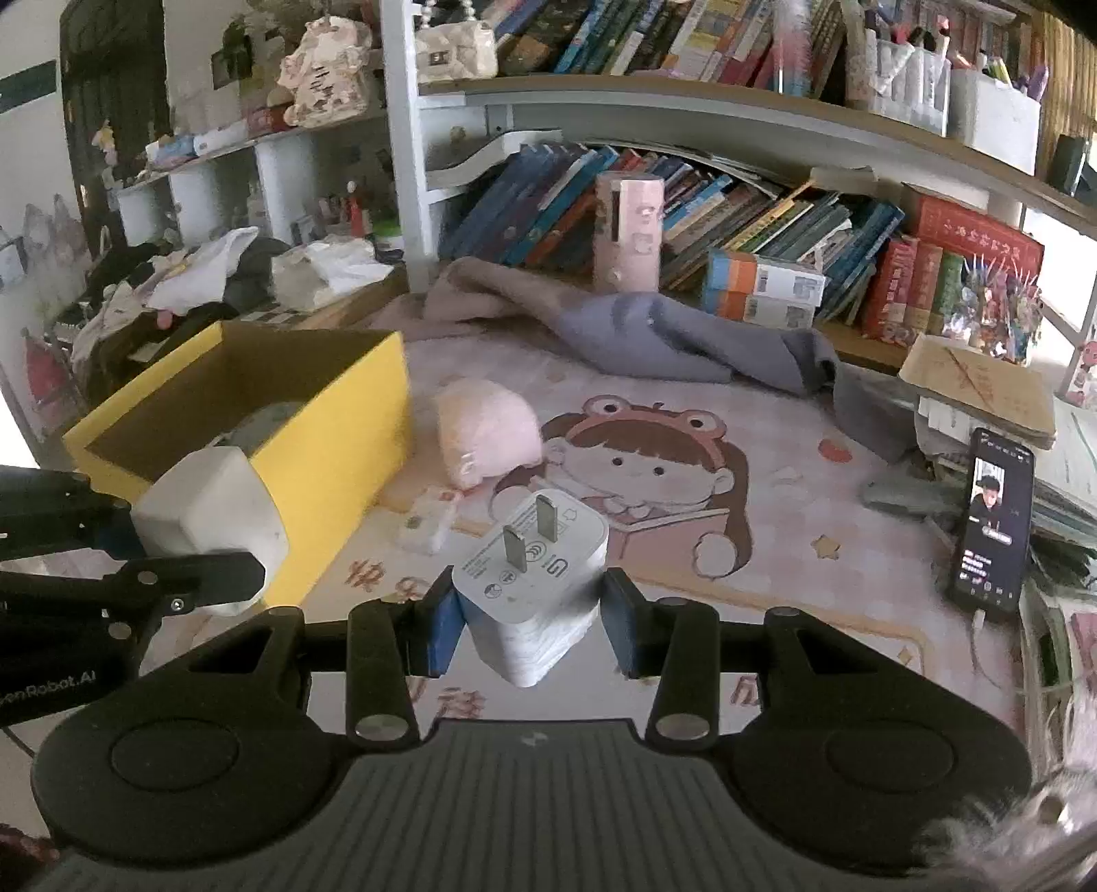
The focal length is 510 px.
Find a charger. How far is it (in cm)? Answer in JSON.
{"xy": [527, 589], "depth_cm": 11.8}
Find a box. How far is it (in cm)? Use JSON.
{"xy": [333, 456], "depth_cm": 34.9}
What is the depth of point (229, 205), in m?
1.10
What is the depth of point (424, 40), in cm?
51.0
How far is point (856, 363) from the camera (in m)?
0.54
